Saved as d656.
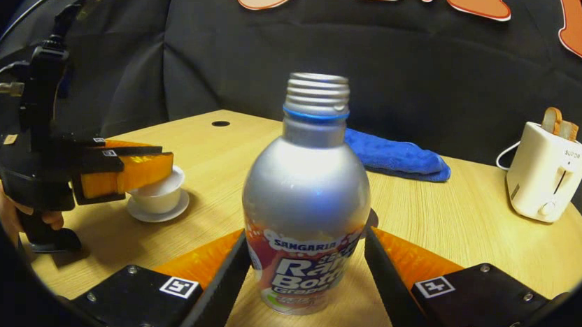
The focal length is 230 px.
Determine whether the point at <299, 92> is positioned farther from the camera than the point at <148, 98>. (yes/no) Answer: no
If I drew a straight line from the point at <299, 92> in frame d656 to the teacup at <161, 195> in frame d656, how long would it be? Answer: 9 inches
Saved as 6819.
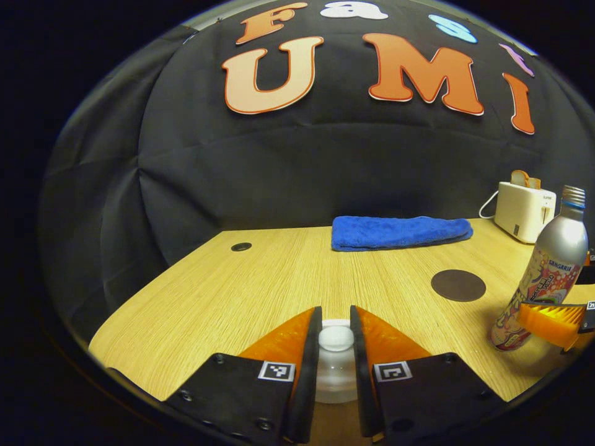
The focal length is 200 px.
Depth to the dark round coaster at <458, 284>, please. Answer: 9 inches
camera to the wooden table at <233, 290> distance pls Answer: 13 inches
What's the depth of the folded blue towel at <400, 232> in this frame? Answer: 16 inches
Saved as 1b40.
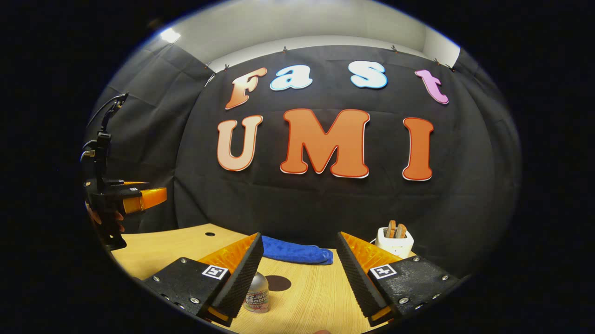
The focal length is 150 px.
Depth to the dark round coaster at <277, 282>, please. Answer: 12 inches
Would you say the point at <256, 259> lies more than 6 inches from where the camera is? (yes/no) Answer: no
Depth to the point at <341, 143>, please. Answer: 22 inches
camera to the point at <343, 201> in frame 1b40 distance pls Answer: 21 inches
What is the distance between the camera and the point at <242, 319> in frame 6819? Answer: 10 inches
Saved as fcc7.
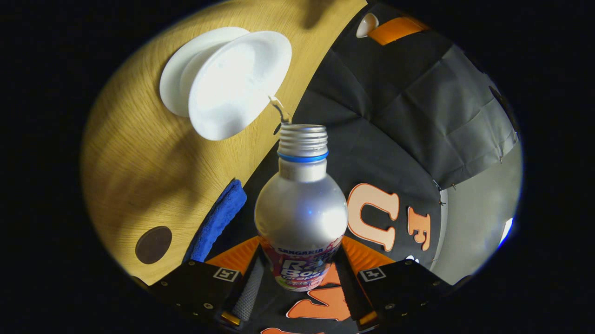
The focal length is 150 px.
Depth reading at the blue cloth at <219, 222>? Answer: 12 inches
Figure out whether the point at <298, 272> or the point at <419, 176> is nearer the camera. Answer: the point at <298, 272>
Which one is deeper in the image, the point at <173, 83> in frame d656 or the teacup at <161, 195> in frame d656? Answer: the point at <173, 83> in frame d656
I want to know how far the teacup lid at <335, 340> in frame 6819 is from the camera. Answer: 4 inches
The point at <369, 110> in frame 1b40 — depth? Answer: 21 inches
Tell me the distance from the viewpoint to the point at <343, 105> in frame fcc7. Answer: 27 inches
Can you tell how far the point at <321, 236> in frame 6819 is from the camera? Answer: 20 inches
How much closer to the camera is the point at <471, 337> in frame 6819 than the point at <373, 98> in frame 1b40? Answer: 16 inches
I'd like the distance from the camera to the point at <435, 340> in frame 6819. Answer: 6 inches
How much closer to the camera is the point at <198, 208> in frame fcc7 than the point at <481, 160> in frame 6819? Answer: 5 inches
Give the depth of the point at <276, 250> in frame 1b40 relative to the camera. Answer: 19 inches
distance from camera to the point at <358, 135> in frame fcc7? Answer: 27 inches
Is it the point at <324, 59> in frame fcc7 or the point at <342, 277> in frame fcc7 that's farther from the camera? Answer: the point at <324, 59> in frame fcc7
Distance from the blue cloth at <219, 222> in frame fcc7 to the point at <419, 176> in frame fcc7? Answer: 43 inches
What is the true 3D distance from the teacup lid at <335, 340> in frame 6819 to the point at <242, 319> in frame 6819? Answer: 8 inches
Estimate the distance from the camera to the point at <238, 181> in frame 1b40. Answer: 27 inches
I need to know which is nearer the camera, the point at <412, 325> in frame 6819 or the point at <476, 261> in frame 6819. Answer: the point at <412, 325> in frame 6819
